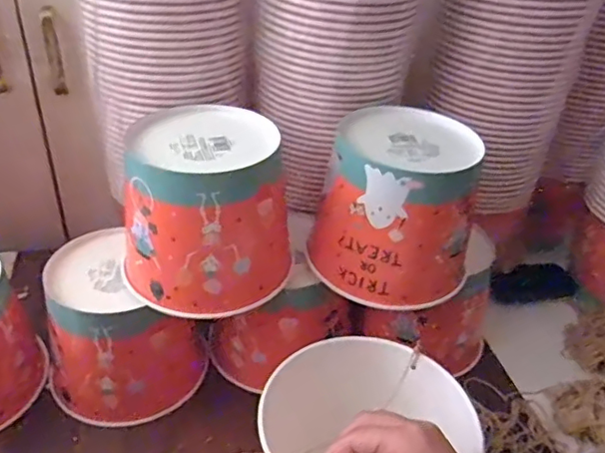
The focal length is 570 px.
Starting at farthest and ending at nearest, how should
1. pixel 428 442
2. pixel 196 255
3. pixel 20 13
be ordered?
pixel 20 13
pixel 196 255
pixel 428 442

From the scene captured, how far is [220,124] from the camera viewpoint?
523 millimetres

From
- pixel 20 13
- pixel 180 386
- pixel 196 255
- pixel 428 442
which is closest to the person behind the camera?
pixel 428 442

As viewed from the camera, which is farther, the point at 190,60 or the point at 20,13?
the point at 20,13

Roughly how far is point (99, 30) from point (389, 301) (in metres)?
0.370

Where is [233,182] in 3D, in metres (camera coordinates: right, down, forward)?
(-0.055, -0.035, 0.448)

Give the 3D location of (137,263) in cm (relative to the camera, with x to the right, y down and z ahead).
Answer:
(-14.7, 3.3, 50.6)

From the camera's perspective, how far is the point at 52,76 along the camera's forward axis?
0.695 m

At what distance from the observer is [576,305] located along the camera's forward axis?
765 mm

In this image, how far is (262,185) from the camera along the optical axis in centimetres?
47.2

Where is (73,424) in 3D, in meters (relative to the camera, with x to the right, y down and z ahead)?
(-0.224, 0.194, 0.556)

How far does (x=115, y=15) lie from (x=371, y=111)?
247mm

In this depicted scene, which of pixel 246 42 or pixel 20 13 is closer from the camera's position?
pixel 246 42

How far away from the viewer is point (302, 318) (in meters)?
0.564

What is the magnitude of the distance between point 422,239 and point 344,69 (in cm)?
18.4

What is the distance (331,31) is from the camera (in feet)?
1.730

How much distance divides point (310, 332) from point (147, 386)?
0.168m

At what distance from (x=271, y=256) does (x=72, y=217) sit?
0.440 m

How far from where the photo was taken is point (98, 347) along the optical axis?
52.0 cm

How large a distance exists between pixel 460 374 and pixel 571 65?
365 millimetres

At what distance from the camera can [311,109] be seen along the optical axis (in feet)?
1.894

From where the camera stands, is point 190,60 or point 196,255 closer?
point 196,255

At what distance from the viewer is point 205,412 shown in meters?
0.589
